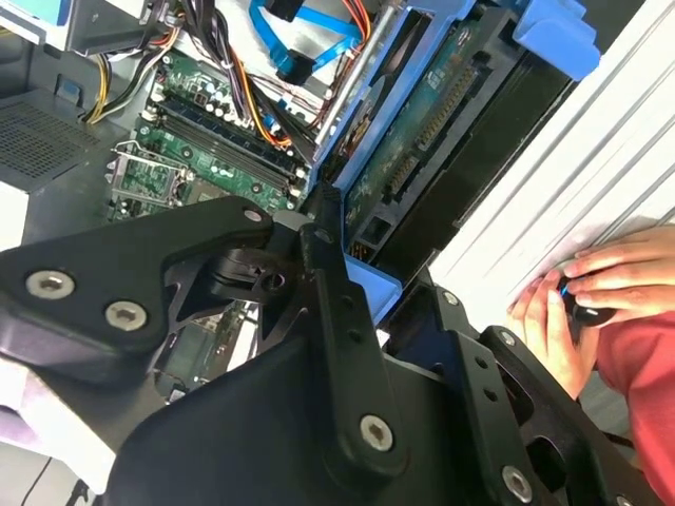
> How far into the scene is the point at (494, 395), counting from the camera (mm)? Digits only.
84
> How far into the scene is the point at (283, 355), counting from the camera (mm)? Digits only.
78
> How far into the scene is the point at (583, 369), counting from the camera (mm)? Digits only.
486
